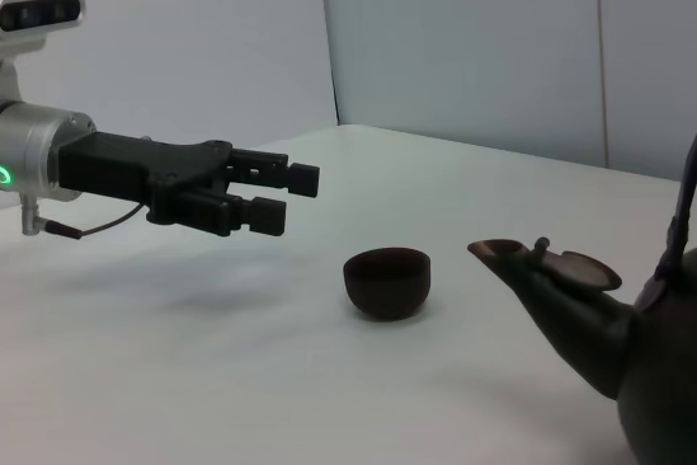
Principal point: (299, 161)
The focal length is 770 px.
Tell me the coordinates of the small cup in the camera's frame of reference, where the axes are x right, y down, z forward, in metres.
(0.050, 0.067, 0.431)
Roughly where is the teapot relative to the camera, in metres? Use x right, y down, z forward for the axes and give x, y, z.
(0.108, 0.061, 0.251)
Report x, y, z in metres for the spout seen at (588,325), relative to the camera, with axes x right, y down, z forward.
(0.099, 0.056, 0.265)
